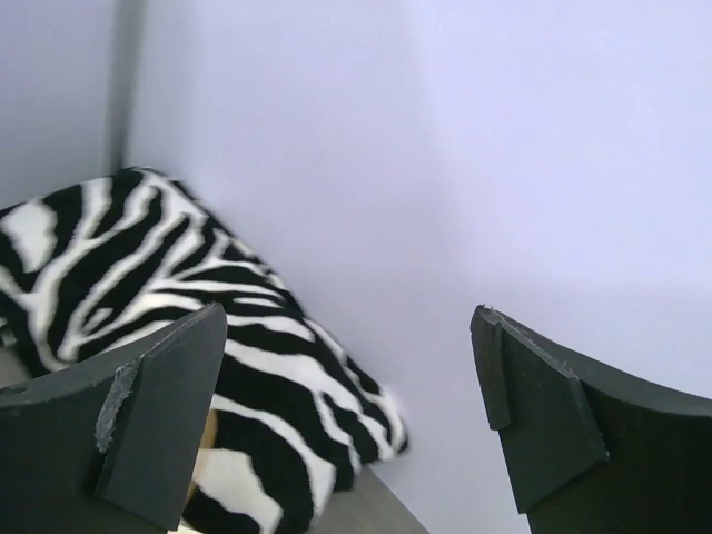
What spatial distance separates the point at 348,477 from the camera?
0.553m

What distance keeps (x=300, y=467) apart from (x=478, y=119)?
431mm

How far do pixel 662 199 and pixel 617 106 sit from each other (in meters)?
0.089

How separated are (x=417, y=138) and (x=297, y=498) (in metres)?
0.430

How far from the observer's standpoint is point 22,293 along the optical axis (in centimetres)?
52.9

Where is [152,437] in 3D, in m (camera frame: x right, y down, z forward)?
(-0.047, 0.039, 0.098)

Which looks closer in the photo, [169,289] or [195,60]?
[169,289]

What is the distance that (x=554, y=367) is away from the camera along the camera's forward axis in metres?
0.093

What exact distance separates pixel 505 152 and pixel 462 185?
57mm

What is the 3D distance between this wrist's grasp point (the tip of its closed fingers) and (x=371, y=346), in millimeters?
487

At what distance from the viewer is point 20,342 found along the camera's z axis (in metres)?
0.531

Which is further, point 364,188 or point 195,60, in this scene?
point 195,60

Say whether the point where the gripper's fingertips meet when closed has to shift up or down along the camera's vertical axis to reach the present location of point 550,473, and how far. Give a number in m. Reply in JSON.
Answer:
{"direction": "down", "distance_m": 0.027}

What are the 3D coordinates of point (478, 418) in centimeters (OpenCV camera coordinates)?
(15.5, 19.5, 55.7)

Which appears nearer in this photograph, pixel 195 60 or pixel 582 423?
pixel 582 423

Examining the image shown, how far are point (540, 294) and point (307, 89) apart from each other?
37.0 cm

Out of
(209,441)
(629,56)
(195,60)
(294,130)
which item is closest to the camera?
(629,56)

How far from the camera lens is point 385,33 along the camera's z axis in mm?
466

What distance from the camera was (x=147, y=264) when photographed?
57.3 centimetres

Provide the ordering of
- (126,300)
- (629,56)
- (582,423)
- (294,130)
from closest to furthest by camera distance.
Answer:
(582,423), (629,56), (126,300), (294,130)

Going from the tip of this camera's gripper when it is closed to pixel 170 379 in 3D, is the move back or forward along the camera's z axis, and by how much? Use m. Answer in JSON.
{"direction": "back", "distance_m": 0.042}

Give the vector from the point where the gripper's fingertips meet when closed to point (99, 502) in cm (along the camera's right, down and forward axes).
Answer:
(-4.5, 2.6, -7.0)

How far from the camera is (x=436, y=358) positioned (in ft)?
1.856

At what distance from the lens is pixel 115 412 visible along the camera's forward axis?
0.274 feet

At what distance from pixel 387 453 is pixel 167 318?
1.157 ft

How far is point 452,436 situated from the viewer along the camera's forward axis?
0.592 metres

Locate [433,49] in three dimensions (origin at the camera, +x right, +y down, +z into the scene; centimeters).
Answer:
(7.7, -22.2, 44.3)
